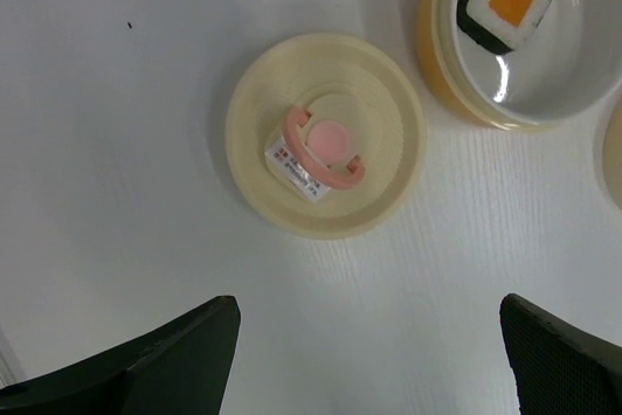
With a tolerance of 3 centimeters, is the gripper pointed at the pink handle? Nope
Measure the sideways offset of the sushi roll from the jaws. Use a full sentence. The side offset from the fingertips to the sushi roll works out to 7 centimeters to the right.
